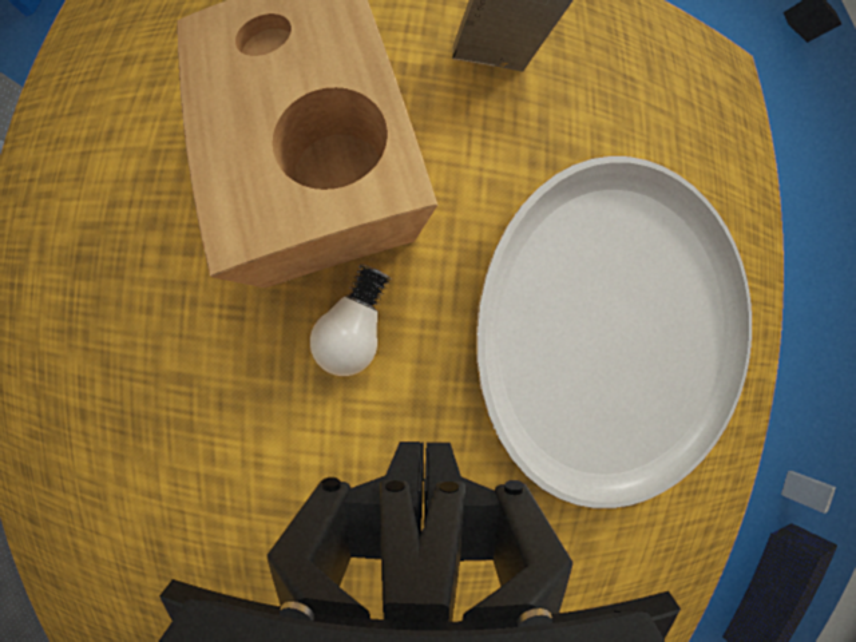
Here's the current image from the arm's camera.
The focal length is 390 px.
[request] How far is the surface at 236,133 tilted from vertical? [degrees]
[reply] 90
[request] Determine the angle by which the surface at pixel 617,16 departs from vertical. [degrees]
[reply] 90
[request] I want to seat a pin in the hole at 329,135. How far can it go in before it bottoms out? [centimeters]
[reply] 3.4
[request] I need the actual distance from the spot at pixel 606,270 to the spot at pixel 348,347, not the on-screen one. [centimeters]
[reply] 12.2
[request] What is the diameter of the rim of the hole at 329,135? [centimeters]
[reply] 3.3
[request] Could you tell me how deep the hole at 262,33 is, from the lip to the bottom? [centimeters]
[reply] 0.9
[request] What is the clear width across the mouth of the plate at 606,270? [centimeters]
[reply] 16.4
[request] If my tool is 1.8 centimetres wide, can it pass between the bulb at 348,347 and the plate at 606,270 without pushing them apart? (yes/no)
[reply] Yes
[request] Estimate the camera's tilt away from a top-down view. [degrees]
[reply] 8
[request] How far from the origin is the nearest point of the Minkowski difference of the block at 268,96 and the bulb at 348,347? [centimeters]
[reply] 0.4
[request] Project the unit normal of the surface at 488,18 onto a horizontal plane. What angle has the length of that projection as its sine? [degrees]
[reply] 90
